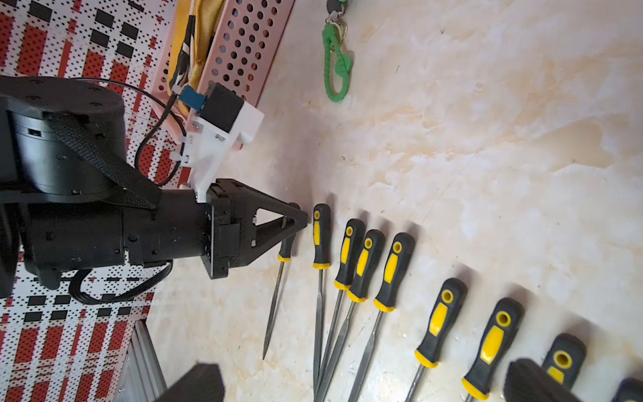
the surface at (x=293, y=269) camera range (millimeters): 352
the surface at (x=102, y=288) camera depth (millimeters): 640
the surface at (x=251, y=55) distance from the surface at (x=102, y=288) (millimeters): 510
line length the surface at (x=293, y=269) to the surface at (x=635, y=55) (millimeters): 324
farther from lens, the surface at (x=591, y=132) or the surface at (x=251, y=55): surface at (x=251, y=55)
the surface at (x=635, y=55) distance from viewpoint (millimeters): 156
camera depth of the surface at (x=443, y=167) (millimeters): 234
